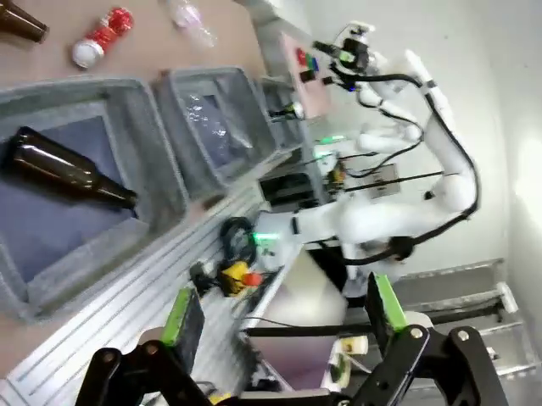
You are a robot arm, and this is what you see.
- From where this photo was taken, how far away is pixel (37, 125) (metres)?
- 0.30 m
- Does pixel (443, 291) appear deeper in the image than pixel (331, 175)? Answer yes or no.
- yes
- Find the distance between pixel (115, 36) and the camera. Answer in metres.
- 0.39 m
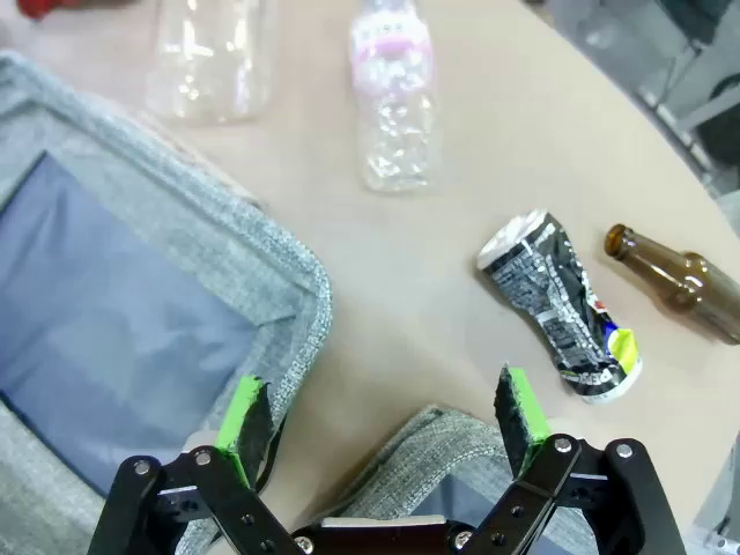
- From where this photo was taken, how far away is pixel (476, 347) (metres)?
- 0.27 m
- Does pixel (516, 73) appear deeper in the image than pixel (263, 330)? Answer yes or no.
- yes
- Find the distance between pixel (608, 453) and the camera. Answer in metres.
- 0.09 m
